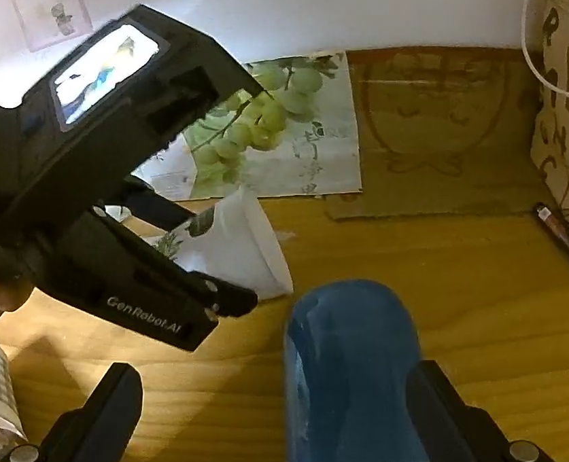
- estimated 3D distance, the blue plastic cup located at [348, 395] to the spot at pixel [137, 56]: 6 inches.
- depth at the spot at pixel [102, 365]: 10 inches.
- the spot at pixel [536, 263] depth: 10 inches.
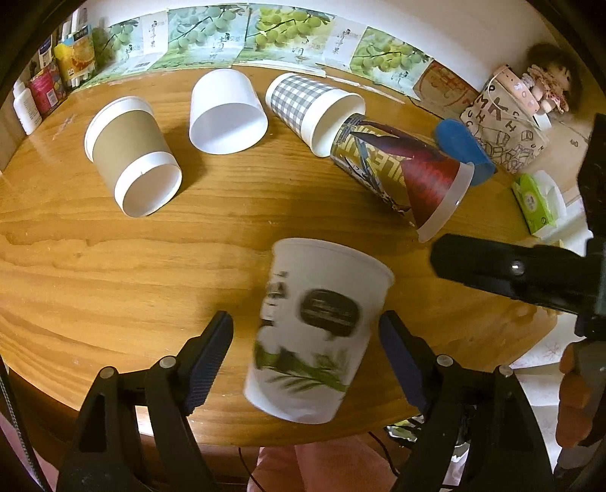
- estimated 3D distance, the table located at [113, 265] to the spot at pixel [217, 83]: 7 inches.
- depth at the spot at pixel [116, 291]: 5 inches.
- the spot at pixel [452, 96] depth: 15 inches.
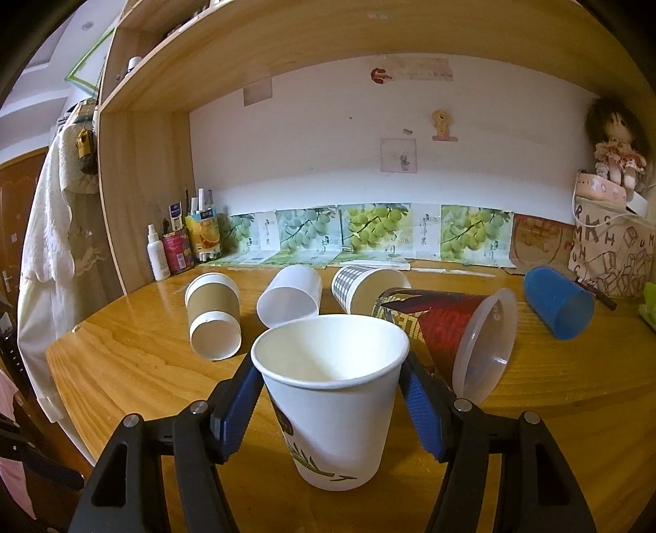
- estimated 3D distance, the wooden table located at [135, 361] to the spot at pixel [282, 381]: 11 inches.
- depth at the wooden table located at [135, 361]: 9 inches.
- the spot at pixel [231, 353] depth: 9 inches.
